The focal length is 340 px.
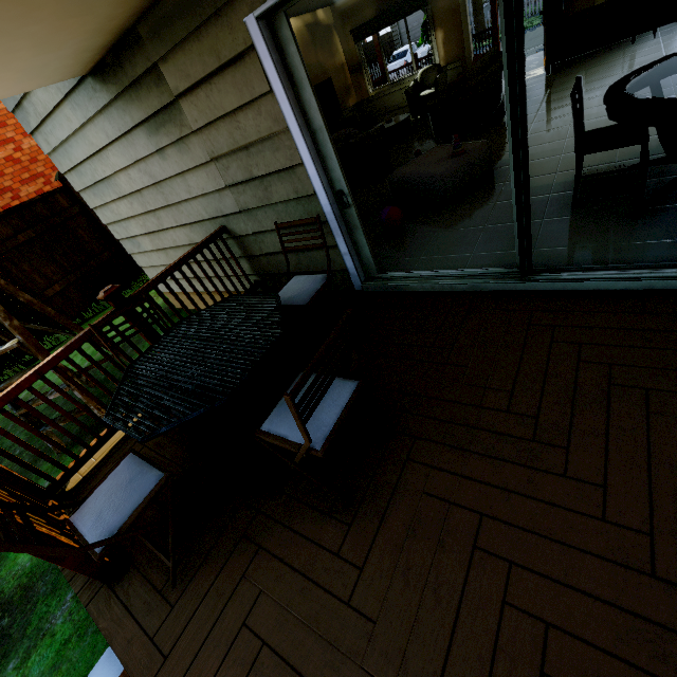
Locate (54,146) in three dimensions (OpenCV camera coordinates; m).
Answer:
(-3.54, -2.39, 4.22)

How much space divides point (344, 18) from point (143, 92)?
27.0 feet

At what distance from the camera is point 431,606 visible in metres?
1.36

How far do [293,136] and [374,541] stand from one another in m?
2.71

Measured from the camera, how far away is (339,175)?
107 inches

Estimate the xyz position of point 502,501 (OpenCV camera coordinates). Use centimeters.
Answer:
(75, 74, 154)

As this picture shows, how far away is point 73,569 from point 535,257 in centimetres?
368

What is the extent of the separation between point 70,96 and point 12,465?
14.0 ft

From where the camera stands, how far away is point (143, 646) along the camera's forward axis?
1.66m

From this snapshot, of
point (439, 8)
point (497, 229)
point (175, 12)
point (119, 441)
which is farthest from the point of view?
point (439, 8)

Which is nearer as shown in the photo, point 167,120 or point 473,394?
point 473,394

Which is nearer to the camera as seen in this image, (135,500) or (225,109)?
(135,500)

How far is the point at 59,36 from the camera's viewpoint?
2168mm

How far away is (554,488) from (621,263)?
1746 millimetres

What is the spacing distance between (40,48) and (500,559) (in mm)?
3893

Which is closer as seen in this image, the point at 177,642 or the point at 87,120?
the point at 177,642

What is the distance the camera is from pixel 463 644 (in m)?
1.25

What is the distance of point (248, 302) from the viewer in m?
2.35

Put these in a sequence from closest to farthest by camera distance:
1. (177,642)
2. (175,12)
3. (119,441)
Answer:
(177,642)
(175,12)
(119,441)

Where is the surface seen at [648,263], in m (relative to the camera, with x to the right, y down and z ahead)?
(1.98, -0.47, 2.15)

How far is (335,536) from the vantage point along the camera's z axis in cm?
170

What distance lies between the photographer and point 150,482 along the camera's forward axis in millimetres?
1751

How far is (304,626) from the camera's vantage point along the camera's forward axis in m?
1.47
